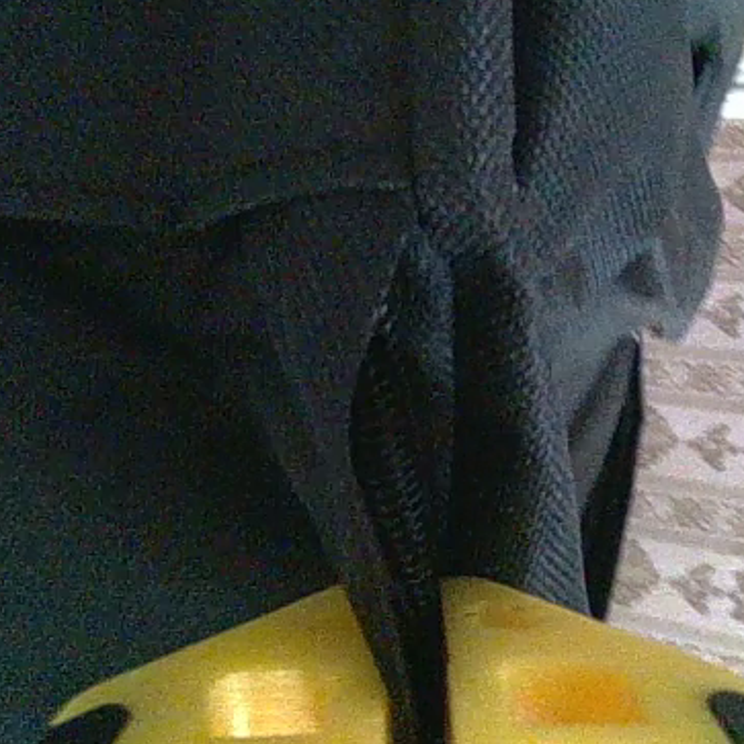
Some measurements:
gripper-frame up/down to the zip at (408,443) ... 3 centimeters up
